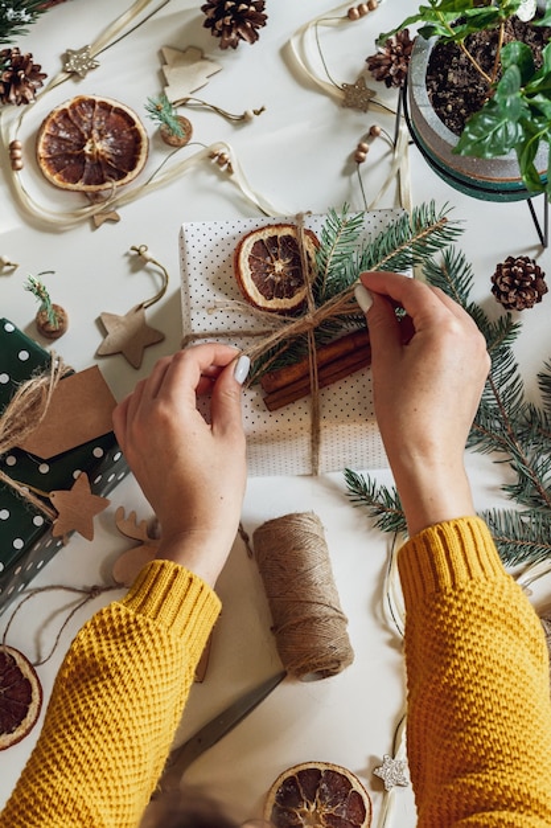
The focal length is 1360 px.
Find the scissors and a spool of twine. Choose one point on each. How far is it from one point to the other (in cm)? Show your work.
Scissors: at (214, 732), depth ≈ 102.3 cm
Spool of twine: at (303, 597), depth ≈ 100.6 cm
Difference in the image plane ≈ 12.3 cm
Depth difference = 102.3 - 100.6 = 1.7 cm
Distance = sqrt(difference in the image plane^2 + depth difference^2) = sqrt(12.3^2 + 1.7^2) = 12.4 cm
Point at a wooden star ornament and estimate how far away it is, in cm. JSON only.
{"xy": [132, 323], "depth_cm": 108.4}
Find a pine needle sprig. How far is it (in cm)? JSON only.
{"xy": [348, 269], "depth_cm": 98.7}
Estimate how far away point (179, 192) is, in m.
1.10
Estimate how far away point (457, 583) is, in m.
0.87
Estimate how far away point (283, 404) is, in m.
0.98
